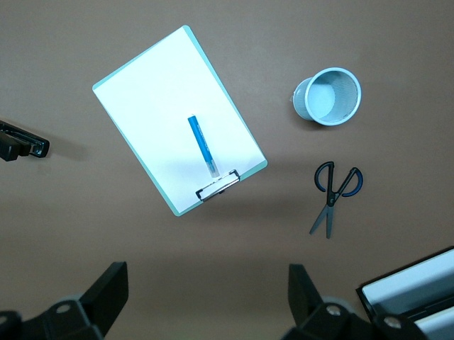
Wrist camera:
The white clipboard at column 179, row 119 within 27 in of the fingers' ends?
[A] Yes
[B] No

[A]

gripper axis vs the blue marker: inside 1 in?
[A] Yes
[B] No

[B]

How far should I advance the hand so its fingertips are level with the blue marker?
[A] 61.5 in
[B] 15.1 in
[C] 24.1 in
[D] 38.5 in

[B]

